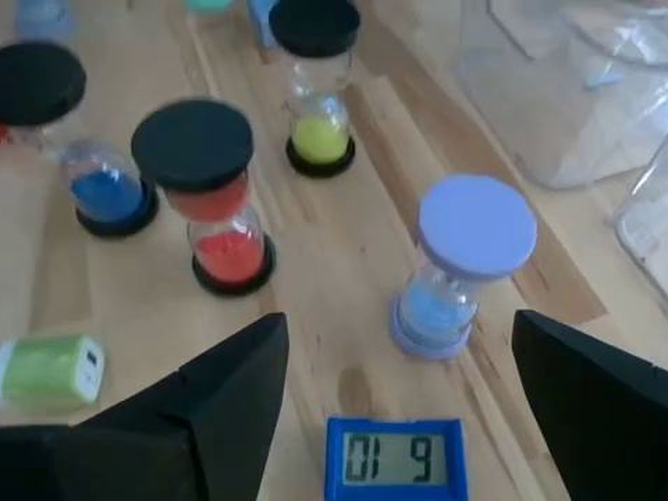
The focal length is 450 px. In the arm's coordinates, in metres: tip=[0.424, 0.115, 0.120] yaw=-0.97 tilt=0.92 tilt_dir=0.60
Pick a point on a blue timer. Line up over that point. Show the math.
Blue timer: at (397, 455)
Going straight down, the gripper lands at: (390, 425)
Error right in the picture ≈ 0.003 m
Error up in the picture ≈ -0.013 m
Picture right, in the arm's axes = (cos(yaw), sin(yaw)) = (cos(-0.97), sin(-0.97)) = (0.565, -0.825)
Picture up, in the arm's axes = (-sin(yaw), cos(yaw)) = (0.825, 0.565)
Move = error right · picture right + error up · picture up = 0.003 · (0.565, -0.825) + (-0.013) · (0.825, 0.565) = (-0.009, -0.010) m
Target = tip + move = (0.424, 0.115) + (-0.009, -0.010) = (0.415, 0.105) m
Length of the move = √((-0.009)² + (-0.010)²) = 0.013 m
Lined up already (within 0.02 m)? 0.013 < 0.02, so yes
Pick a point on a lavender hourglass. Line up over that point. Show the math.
Lavender hourglass: at (459, 265)
Going straight down, the gripper lands at: (390, 425)
Error right in the picture ≈ 0.022 m
Error up in the picture ≈ 0.037 m
Picture right, in the arm's axes = (cos(yaw), sin(yaw)) = (cos(-0.97), sin(-0.97)) = (0.565, -0.825)
Picture up, in the arm's axes = (-sin(yaw), cos(yaw)) = (0.825, 0.565)
Move = error right · picture right + error up · picture up = 0.022 · (0.565, -0.825) + 0.037 · (0.825, 0.565) = (0.043, 0.003) m
Target = tip + move = (0.424, 0.115) + (0.043, 0.003) = (0.467, 0.118) m
Length of the move = √(0.043² + 0.003²) = 0.043 m
Lined up already (within 0.02 m)? 0.043 ≥ 0.02, so no
